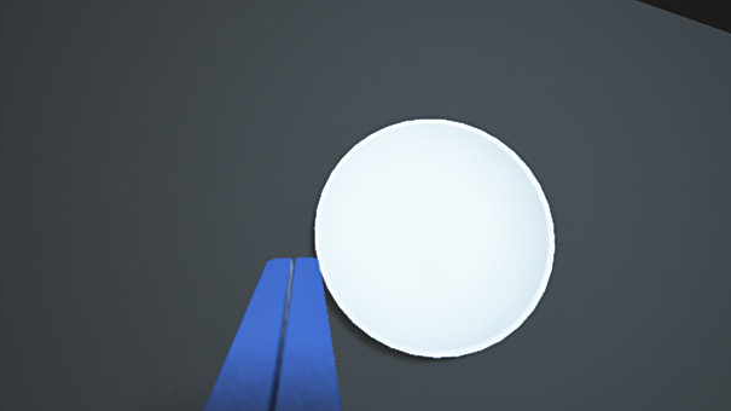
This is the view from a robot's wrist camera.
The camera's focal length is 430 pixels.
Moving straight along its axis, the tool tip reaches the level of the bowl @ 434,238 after 12.0 cm.
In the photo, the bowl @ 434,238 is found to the right of the gripper.
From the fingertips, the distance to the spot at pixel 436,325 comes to 17.1 cm.
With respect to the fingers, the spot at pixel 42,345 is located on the left.
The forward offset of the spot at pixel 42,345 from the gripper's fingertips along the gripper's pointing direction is 9.6 cm.
